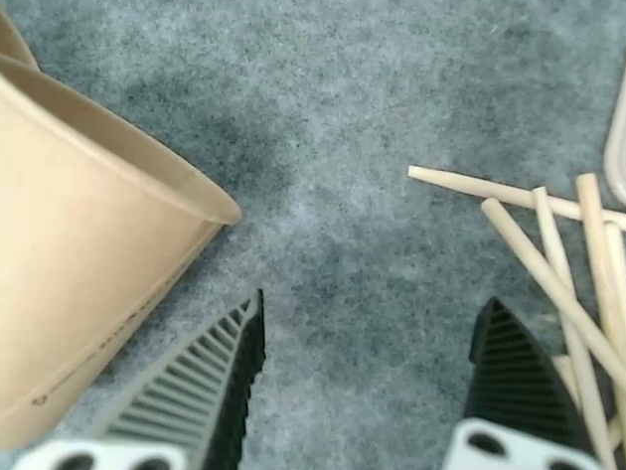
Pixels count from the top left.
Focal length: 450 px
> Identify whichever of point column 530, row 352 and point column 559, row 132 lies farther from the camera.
Point column 559, row 132
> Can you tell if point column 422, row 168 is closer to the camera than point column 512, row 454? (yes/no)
No
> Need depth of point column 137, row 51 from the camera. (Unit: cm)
17.6cm
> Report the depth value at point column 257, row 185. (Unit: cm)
16.2cm
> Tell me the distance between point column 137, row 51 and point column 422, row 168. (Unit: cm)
11.8cm
